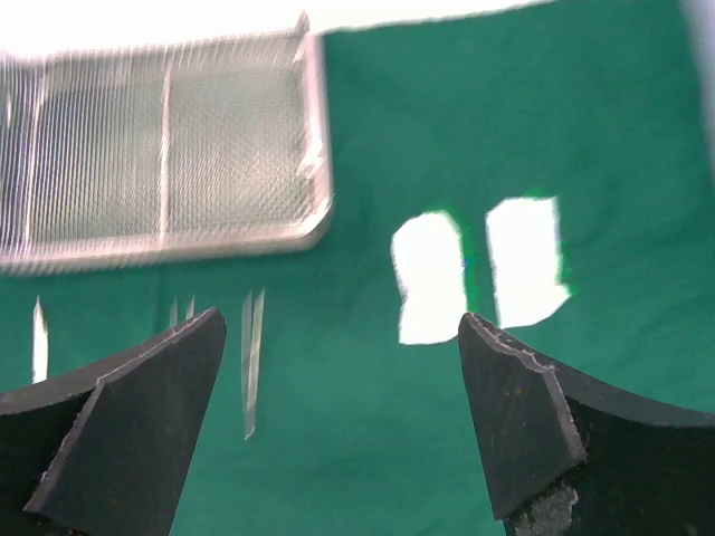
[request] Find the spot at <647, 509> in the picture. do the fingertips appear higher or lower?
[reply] higher
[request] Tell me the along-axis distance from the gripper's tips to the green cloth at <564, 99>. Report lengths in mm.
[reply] 344 millimetres
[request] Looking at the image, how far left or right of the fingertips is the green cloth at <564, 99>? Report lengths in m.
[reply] right: 0.218 metres
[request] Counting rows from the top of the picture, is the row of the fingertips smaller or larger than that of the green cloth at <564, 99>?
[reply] larger
